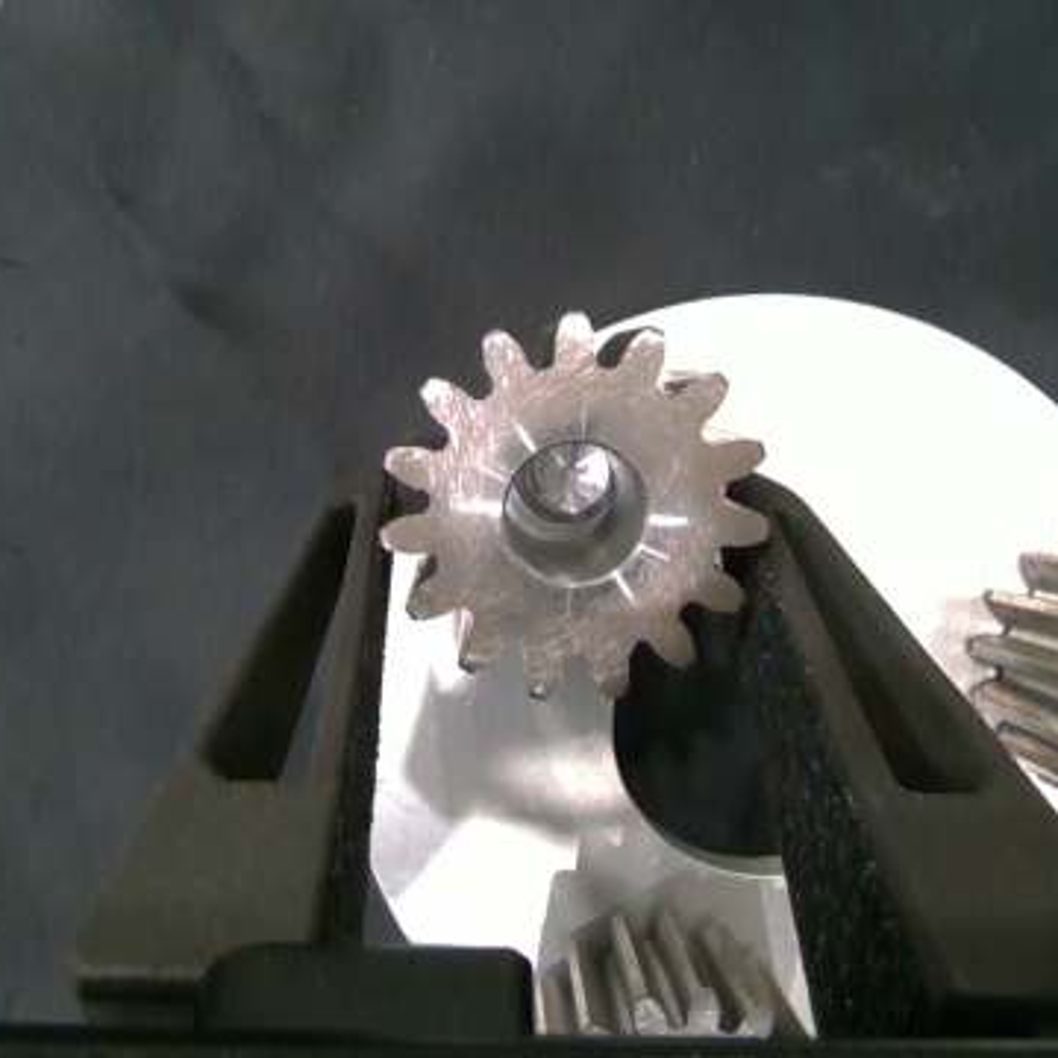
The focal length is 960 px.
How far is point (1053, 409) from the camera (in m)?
0.15
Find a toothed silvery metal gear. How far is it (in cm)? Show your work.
Location: (577, 524)
Edges: (574, 315), (574, 659)
Size in pixels = 659 - 315 = 344 px
True size ≈ 3.7 cm
Distance from the camera = focal length · true size / size in pixels = 960 · 3.7 / 344 = 10.3 cm
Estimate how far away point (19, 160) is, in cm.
15.7
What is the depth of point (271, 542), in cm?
16.0
